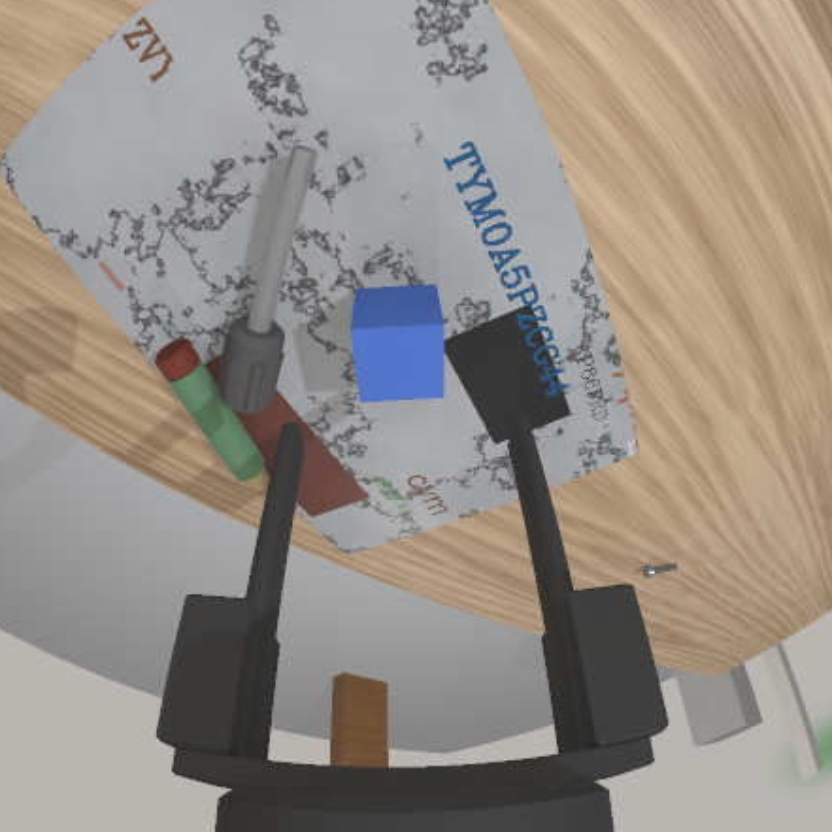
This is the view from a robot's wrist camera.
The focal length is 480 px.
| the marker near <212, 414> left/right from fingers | 88 mm to the left |
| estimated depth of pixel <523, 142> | 153 mm |
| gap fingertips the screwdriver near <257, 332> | 78 mm |
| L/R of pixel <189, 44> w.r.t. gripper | Left |
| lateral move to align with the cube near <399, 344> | 2 mm to the left |
